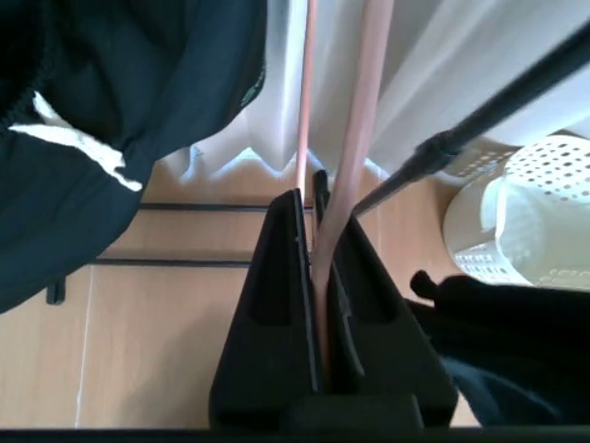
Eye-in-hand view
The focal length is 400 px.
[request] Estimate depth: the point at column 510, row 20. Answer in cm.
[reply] 58.1 centimetres
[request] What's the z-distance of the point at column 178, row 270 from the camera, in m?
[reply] 1.149 metres
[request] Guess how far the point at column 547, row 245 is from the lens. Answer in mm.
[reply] 1213 millimetres
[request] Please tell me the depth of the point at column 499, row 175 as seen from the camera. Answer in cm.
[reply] 91.5 centimetres
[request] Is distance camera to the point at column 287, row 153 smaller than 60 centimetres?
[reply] no
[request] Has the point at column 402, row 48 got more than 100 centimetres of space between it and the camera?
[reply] no
